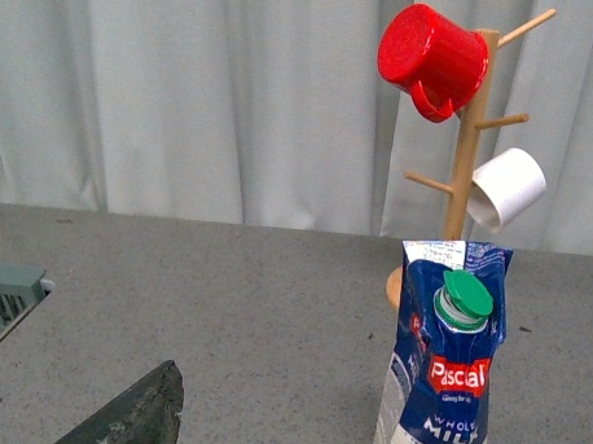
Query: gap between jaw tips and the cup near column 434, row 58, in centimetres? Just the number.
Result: 37.0
